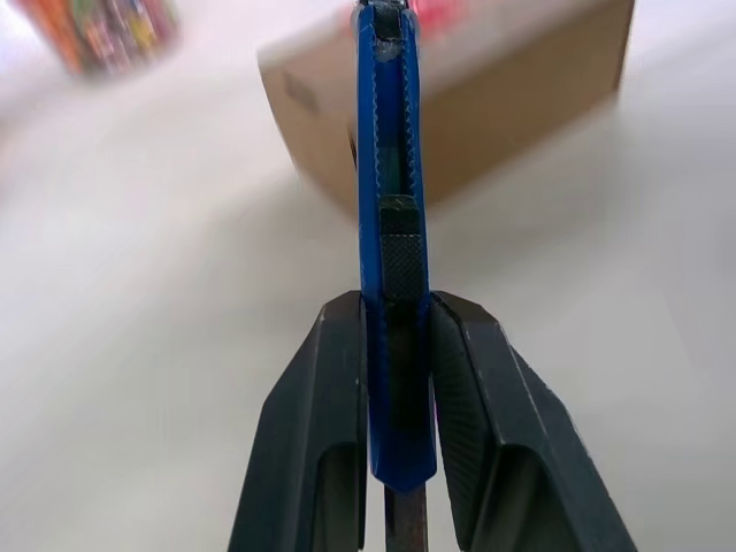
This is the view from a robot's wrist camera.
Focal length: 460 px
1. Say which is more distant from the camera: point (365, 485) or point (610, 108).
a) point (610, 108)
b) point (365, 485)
a) point (610, 108)
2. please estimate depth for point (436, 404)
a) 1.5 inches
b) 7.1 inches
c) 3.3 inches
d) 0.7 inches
c) 3.3 inches
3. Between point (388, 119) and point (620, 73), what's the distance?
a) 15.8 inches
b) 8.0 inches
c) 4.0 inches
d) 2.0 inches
b) 8.0 inches
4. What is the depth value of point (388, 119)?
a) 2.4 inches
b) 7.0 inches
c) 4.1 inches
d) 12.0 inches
c) 4.1 inches
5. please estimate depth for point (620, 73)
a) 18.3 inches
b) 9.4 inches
b) 9.4 inches
